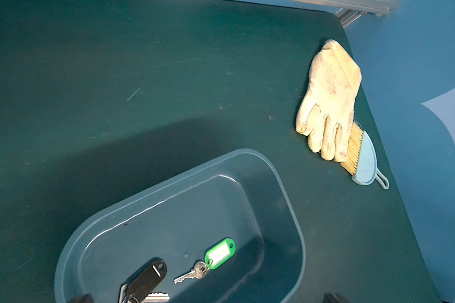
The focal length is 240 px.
> side-to-side offset of the black-tagged key at column 151, row 276 from fingertips
2.4 in to the left.
> side-to-side offset of the green-tagged key at column 223, row 251 from fingertips
0.7 in to the right.
> Quick one: depth of the black-tagged key at column 151, row 276?
About 9.9 in.
> How far ahead along the tool axis is the green-tagged key at column 223, row 251 from the TCP?
About 6.1 in.
